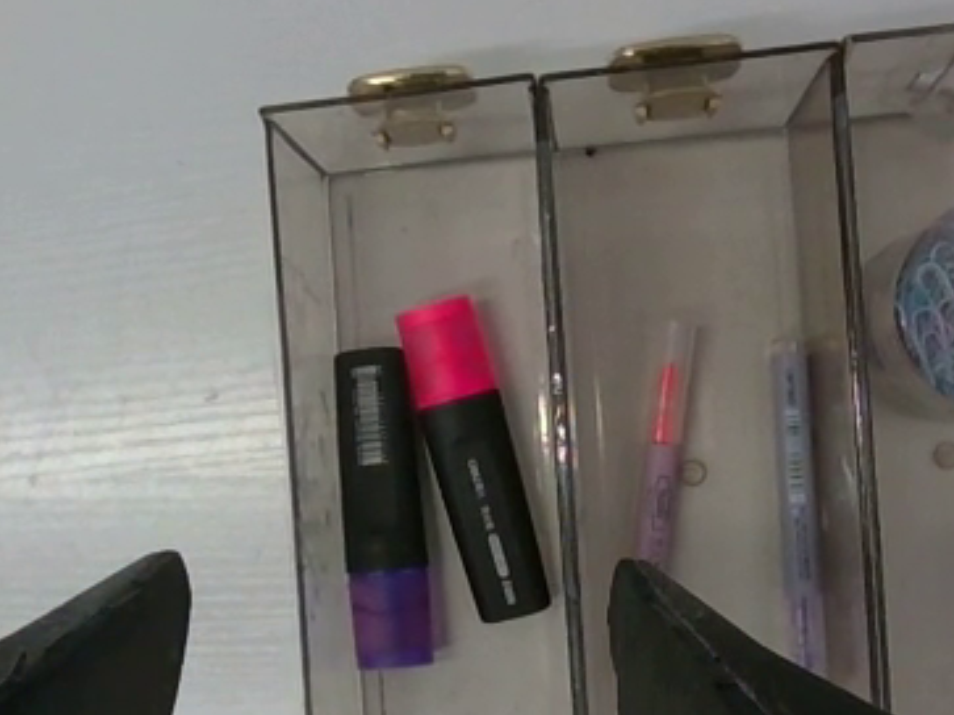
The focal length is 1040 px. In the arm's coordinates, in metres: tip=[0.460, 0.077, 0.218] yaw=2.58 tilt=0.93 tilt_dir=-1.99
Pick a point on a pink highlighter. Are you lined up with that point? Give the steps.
Pink highlighter: at (668, 377)
Where the gripper would land if it went straight down: (531, 535)
Offset right in the image ~ 0.045 m
Offset up in the image ~ 0.051 m
Image right, in the arm's axes = (cos(yaw), sin(yaw)) = (cos(2.58), sin(2.58)) = (-0.846, 0.533)
Image up, in the arm's axes = (-sin(yaw), cos(yaw)) = (-0.533, -0.846)
Move = offset right * image right + offset up * image up = 0.045 * (-0.846, 0.533) + 0.051 * (-0.533, -0.846) = (-0.065, -0.019) m
Target = tip + move = (0.460, 0.077) + (-0.065, -0.019) = (0.395, 0.058) m
Length of the move = sqrt((-0.065)**2 + (-0.019)**2) = 0.068 m
Lined up (within 0.02 m)? 0.068 >= 0.02, so no
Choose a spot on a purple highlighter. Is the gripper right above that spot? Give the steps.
Purple highlighter: at (385, 529)
Where the gripper would land if it went straight down: (531, 535)
Offset right in the image ~ -0.046 m
Offset up in the image ~ 0.002 m
Image right, in the arm's axes = (cos(yaw), sin(yaw)) = (cos(2.58), sin(2.58)) = (-0.846, 0.533)
Image up, in the arm's axes = (-sin(yaw), cos(yaw)) = (-0.533, -0.846)
Move = offset right * image right + offset up * image up = -0.046 * (-0.846, 0.533) + 0.002 * (-0.533, -0.846) = (0.038, -0.026) m
Target = tip + move = (0.460, 0.077) + (0.038, -0.026) = (0.498, 0.051) m
Length of the move = sqrt(0.038**2 + (-0.026)**2) = 0.046 m
Lined up (within 0.02 m)? 0.046 >= 0.02, so no
